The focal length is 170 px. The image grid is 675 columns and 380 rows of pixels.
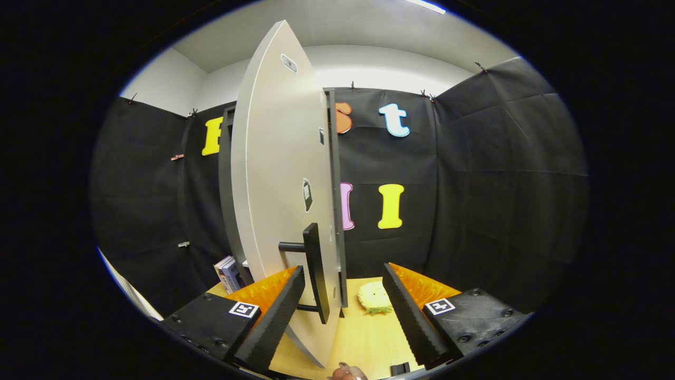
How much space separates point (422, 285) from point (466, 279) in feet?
3.067

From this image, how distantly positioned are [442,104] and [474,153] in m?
0.395

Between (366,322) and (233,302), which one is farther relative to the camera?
(366,322)

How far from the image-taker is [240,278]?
2.040ft

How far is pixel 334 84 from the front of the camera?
82.9 centimetres

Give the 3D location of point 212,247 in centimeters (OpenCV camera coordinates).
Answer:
(-83.2, 37.2, 84.2)

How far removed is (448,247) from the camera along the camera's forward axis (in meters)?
0.818

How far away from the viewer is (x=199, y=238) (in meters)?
0.820

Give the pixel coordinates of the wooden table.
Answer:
[364, 338]

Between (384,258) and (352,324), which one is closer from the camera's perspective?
(352,324)

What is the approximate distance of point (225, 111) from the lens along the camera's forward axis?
40.9 cm

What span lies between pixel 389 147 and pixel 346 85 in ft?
1.692

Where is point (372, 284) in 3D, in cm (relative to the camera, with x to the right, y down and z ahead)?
(13.5, 44.0, 65.8)

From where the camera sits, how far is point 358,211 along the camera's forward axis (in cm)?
87.8

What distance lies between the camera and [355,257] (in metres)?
0.893

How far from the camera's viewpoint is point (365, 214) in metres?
0.882

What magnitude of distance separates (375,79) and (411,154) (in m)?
0.604

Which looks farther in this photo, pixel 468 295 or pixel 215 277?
pixel 215 277
